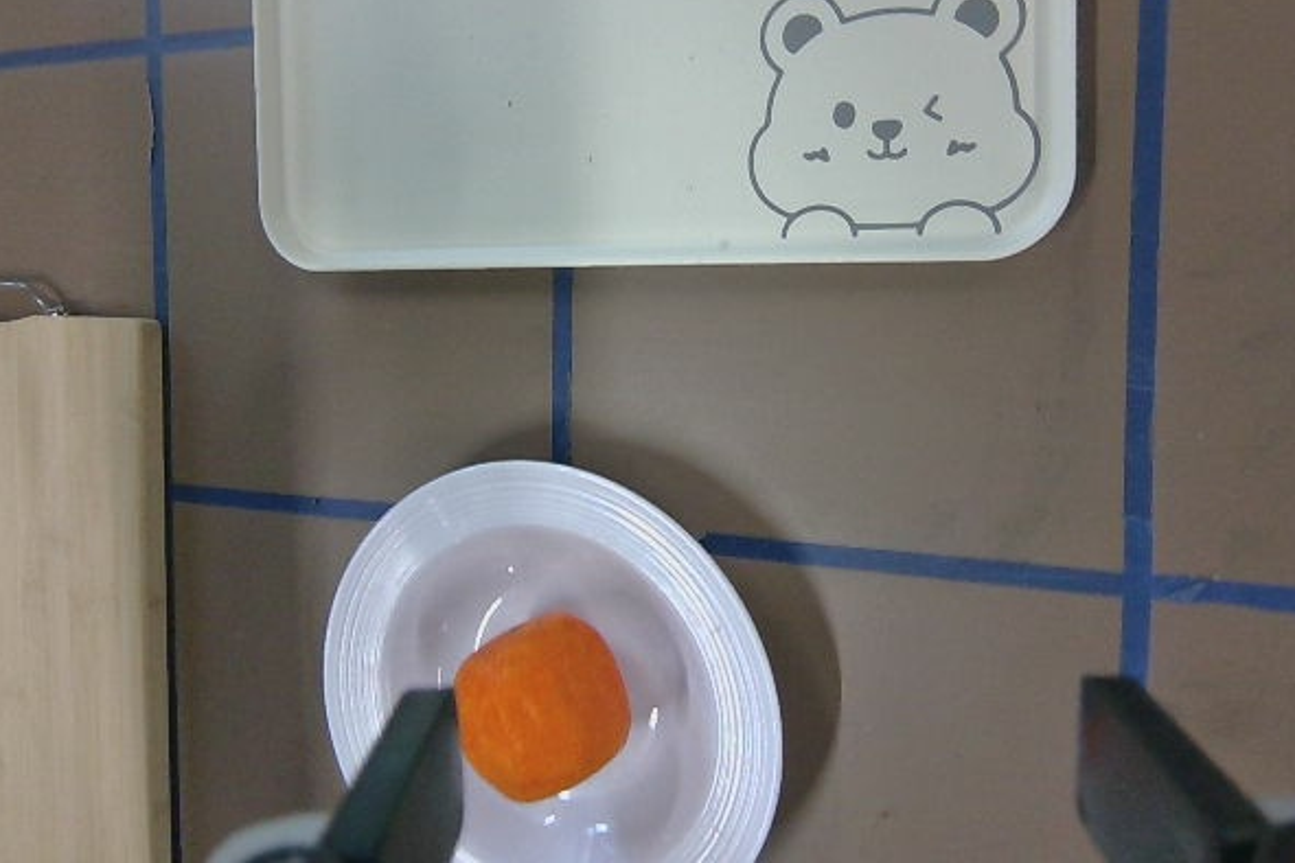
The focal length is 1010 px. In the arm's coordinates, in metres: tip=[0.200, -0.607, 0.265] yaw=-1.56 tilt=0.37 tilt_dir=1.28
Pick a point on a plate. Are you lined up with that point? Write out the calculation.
Plate: at (583, 36)
Going straight down, the gripper lands at: (951, 487)
Gap right in the picture ≈ -0.155 m
Gap up in the picture ≈ 0.198 m
Picture right, in the arm's axes = (cos(yaw), sin(yaw)) = (cos(-1.56), sin(-1.56)) = (0.011, -1.000)
Picture up, in the arm's axes = (-sin(yaw), cos(yaw)) = (1.000, 0.011)
Move = gap right × picture right + gap up × picture up = -0.155 × (0.011, -1.000) + 0.198 × (1.000, 0.011) = (0.196, 0.157) m
New position = tip + move = (0.200, -0.607) + (0.196, 0.157) = (0.396, -0.450) m
Distance to move = √(0.196² + 0.157²) = 0.251 m
Lined up (within 0.02 m)? 0.251 ≥ 0.02, so no
